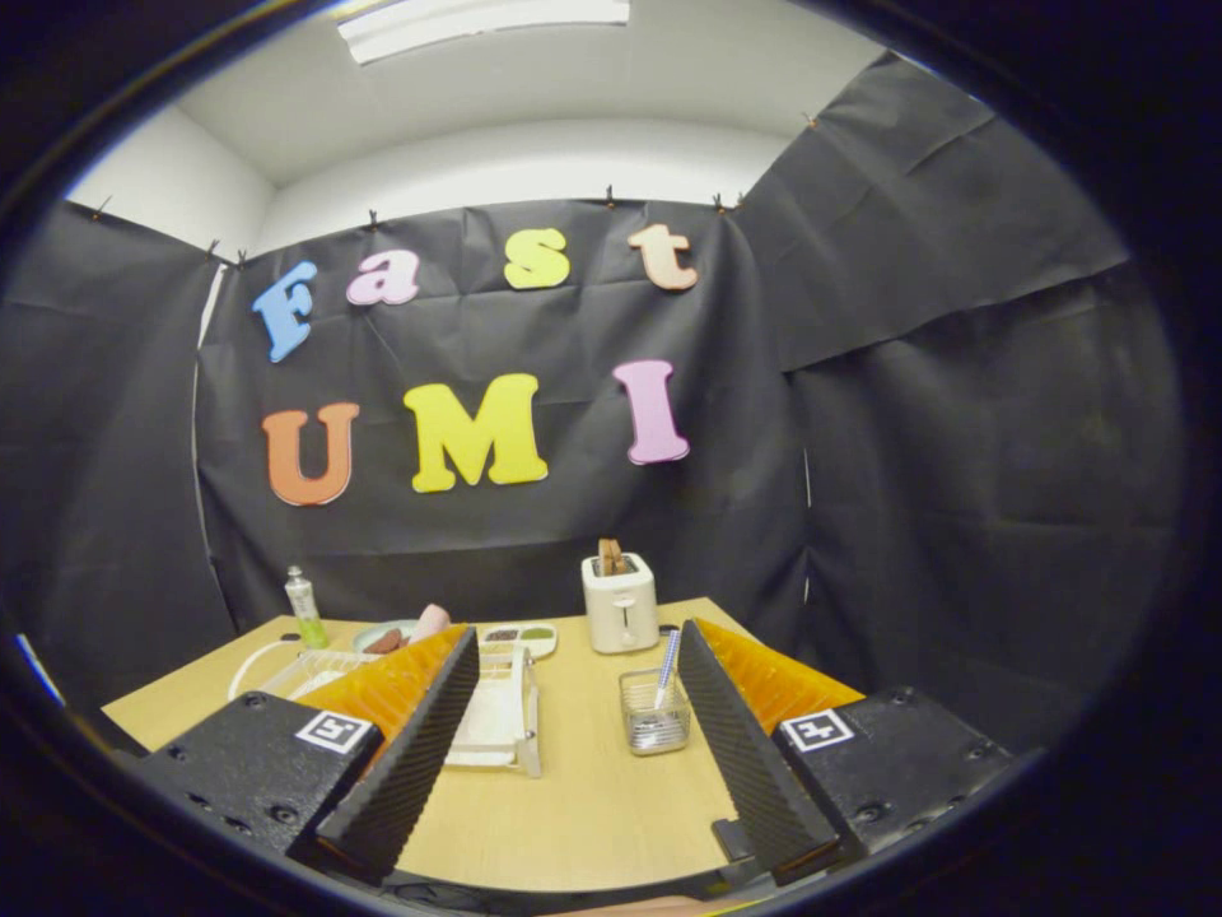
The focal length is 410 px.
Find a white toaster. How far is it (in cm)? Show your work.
Position in the image: (620, 603)
Edges: (586, 607), (655, 599)
Size in the image = sqrt((655 - 586)^2 + (607 - 599)^2) = 69 px
Physical size ≈ 11.9 cm
Distance from the camera = focal length * physical size / size in the image = 410 * 11.9 / 69 = 70.7 cm
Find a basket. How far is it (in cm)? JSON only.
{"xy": [654, 713], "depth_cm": 37.3}
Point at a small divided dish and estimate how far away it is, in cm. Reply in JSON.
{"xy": [521, 636], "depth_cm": 74.6}
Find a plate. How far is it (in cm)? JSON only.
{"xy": [368, 639], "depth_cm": 71.1}
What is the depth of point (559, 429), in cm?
101.6
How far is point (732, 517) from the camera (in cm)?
104.4
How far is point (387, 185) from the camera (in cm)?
103.9
